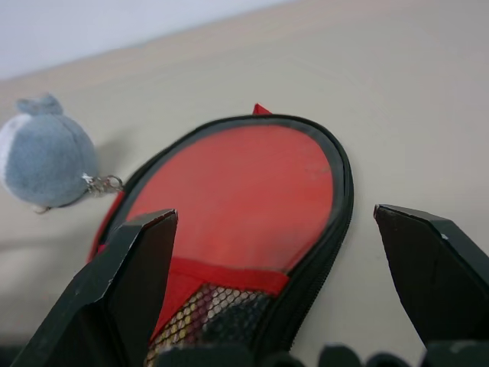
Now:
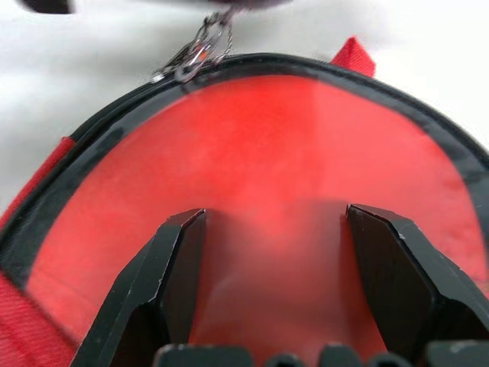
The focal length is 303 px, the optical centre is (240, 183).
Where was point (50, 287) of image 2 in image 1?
out of view
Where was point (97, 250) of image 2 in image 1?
out of view
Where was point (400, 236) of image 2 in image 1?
on the gripper
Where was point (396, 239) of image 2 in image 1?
on the gripper
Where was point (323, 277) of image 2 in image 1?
out of view
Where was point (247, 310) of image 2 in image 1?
out of view
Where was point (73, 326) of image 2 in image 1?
out of view
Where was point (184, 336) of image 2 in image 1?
on the gripper
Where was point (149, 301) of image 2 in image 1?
on the gripper
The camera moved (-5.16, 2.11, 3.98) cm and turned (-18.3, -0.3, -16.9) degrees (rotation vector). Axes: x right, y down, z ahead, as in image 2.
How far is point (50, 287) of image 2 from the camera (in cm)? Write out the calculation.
Match in image 1: out of view, so can't triangulate
Estimated depth: about 9.0 cm
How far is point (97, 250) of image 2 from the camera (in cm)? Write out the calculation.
Match in image 1: out of view, so can't triangulate
Estimated depth: about 9.7 cm
